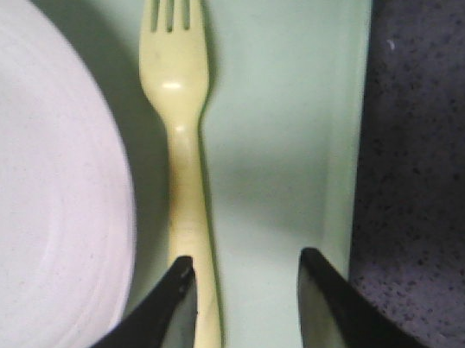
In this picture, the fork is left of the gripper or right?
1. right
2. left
2.
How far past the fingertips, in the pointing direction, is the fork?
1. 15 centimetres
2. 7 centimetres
2.
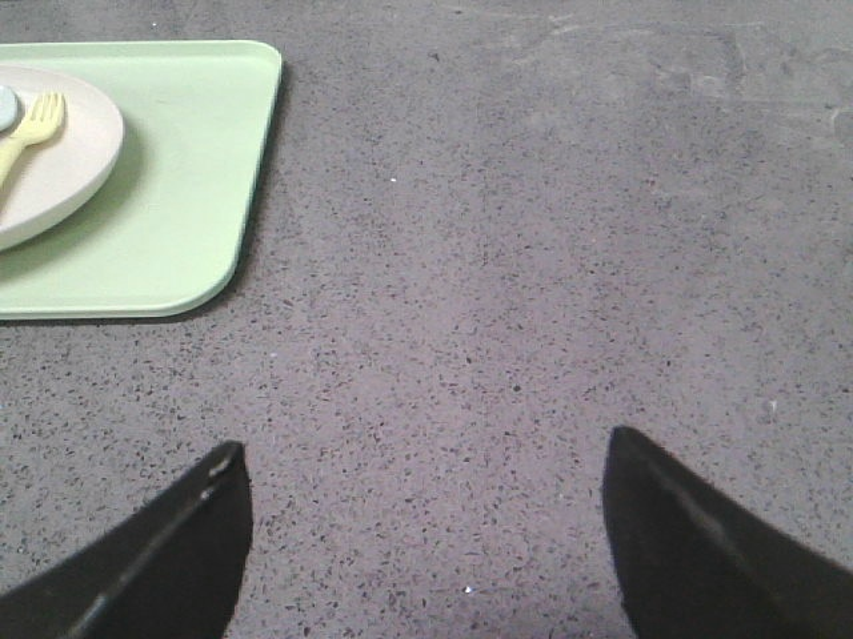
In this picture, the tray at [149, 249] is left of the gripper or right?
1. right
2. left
2.
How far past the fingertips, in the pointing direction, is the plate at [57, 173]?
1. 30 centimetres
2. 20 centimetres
1.
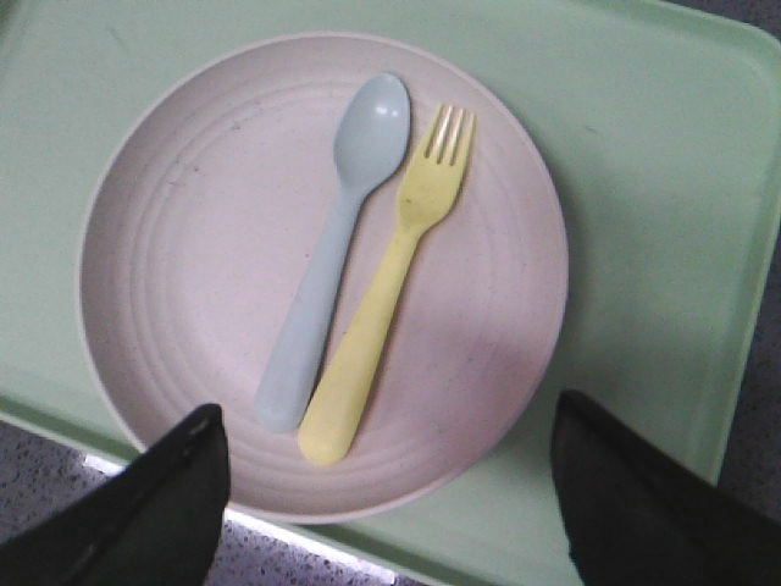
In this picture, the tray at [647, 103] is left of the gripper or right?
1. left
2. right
2.
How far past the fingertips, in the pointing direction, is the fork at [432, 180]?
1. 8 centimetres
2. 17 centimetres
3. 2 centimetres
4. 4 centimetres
2.
